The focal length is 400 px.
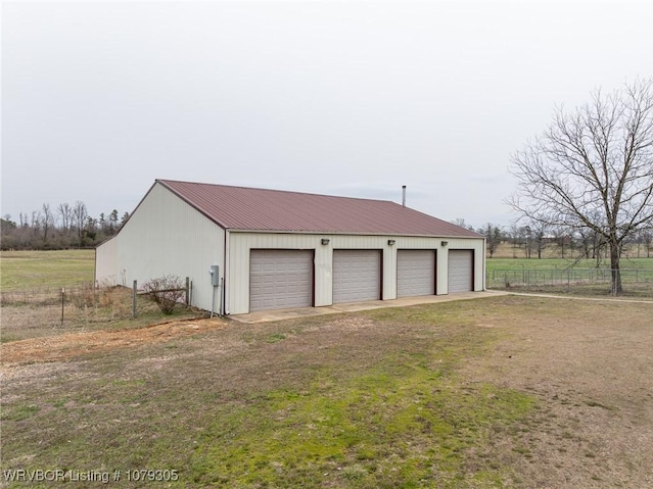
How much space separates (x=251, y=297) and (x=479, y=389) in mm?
8553

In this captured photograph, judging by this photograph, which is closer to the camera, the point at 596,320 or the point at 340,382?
the point at 340,382

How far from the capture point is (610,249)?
69.1ft

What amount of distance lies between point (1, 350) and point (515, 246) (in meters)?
70.2

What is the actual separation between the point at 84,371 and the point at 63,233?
75.3 meters

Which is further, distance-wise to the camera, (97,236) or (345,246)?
(97,236)

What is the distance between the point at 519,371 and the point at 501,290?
15363 millimetres

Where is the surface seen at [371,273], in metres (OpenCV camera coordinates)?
(1.80, 1.15, 16.14)

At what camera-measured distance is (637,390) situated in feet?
19.0

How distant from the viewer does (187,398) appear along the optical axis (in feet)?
17.6

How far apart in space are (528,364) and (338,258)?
883cm

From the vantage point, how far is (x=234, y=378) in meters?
6.26

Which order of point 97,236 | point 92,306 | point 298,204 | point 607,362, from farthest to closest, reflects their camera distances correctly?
point 97,236 → point 298,204 → point 92,306 → point 607,362

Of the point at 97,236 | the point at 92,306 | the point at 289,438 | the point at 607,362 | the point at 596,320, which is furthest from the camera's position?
the point at 97,236

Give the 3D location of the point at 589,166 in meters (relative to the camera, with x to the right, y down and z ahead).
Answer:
(13.88, -4.10, 21.26)

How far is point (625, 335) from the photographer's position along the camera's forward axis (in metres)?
9.75

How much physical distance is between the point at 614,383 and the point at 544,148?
19640mm

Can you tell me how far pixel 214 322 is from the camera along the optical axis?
37.2 feet

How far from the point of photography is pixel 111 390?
5.69m

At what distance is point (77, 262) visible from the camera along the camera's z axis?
41533mm

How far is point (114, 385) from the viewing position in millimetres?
5918

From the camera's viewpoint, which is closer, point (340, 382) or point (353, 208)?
point (340, 382)

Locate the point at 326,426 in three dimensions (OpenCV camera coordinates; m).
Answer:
(0.00, 2.03, 4.48)
